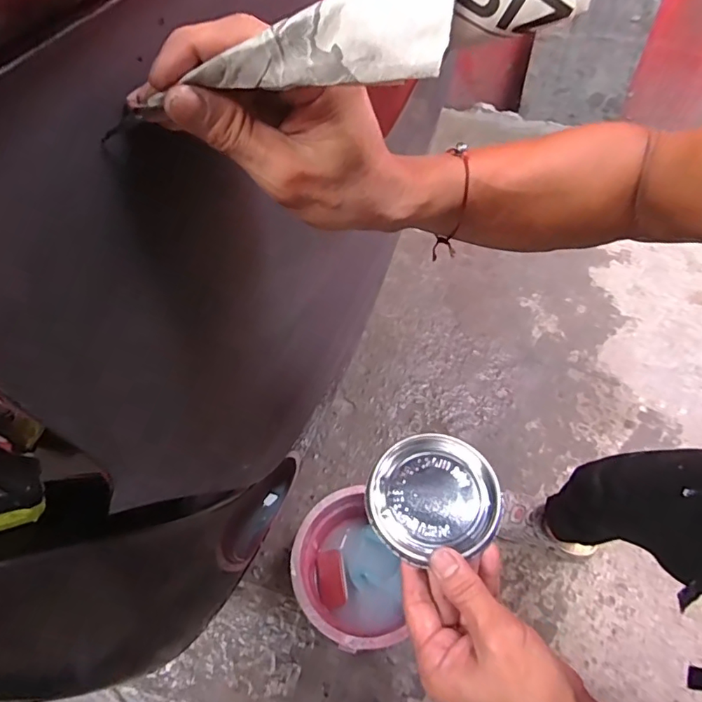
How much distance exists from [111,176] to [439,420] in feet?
3.880

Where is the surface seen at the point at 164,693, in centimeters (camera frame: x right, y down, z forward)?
(-38.6, 70.8, 103.2)

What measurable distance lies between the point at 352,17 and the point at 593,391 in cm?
141.2

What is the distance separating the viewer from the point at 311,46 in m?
0.184

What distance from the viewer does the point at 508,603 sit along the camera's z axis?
1.099 metres

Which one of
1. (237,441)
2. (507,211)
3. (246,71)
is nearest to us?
(246,71)

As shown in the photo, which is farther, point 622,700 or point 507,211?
point 622,700

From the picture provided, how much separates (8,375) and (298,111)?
0.176 m

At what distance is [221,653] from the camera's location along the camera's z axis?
1071 mm

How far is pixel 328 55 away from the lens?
18.4 cm

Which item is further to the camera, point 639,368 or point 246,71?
point 639,368

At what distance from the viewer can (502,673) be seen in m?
0.280

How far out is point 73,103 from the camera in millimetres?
215

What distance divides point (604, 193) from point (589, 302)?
135.8 cm

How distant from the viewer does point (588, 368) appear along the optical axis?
1.437m

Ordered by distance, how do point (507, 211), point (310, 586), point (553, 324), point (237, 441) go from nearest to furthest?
1. point (507, 211)
2. point (237, 441)
3. point (310, 586)
4. point (553, 324)

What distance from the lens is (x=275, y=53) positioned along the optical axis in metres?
0.188

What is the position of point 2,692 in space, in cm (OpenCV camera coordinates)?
(-26.7, 26.1, 38.2)

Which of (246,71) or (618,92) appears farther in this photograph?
(618,92)

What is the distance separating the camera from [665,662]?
41.57 inches

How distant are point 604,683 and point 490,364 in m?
0.778

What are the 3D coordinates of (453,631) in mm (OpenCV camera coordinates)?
(65, 178, 317)

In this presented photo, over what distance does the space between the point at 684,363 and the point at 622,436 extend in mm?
345
